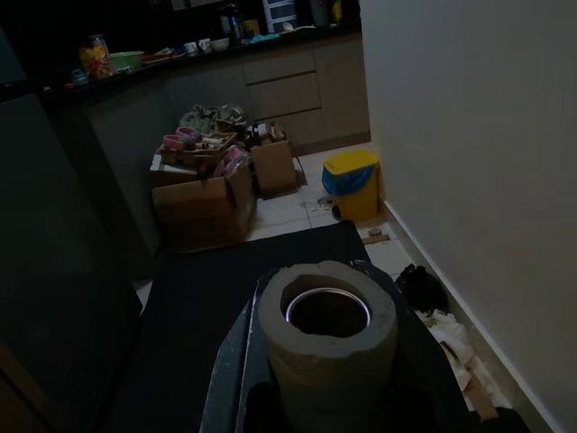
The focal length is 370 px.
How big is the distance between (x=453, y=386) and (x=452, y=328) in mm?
1035

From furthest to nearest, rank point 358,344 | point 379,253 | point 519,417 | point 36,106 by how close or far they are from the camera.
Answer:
point 379,253 → point 36,106 → point 519,417 → point 358,344

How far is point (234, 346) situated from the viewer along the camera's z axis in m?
0.071

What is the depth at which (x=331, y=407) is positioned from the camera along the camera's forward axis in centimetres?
6.5

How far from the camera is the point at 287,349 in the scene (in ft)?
0.207

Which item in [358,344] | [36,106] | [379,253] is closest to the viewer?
[358,344]

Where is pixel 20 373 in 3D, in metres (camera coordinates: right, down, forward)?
(-0.610, 0.364, 0.823)

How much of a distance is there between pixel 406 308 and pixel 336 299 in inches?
0.58

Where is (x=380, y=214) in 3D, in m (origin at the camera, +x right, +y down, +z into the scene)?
(0.410, 0.009, 1.691)

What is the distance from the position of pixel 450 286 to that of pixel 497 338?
222mm

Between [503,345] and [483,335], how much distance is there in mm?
63

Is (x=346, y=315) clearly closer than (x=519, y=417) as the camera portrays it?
Yes

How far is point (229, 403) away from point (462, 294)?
3.558 ft

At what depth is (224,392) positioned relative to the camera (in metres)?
0.064

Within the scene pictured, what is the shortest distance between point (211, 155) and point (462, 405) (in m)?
1.688

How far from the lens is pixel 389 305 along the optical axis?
2.80 inches

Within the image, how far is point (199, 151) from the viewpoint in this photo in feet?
5.545

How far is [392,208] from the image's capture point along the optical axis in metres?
1.534

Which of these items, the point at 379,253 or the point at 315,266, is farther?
the point at 379,253

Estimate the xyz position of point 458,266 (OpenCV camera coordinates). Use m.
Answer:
(0.457, 0.148, 1.003)

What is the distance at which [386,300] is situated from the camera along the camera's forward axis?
0.072 metres

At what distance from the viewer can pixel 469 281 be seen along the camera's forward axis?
3.146 feet

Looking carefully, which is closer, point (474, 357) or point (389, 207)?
point (474, 357)
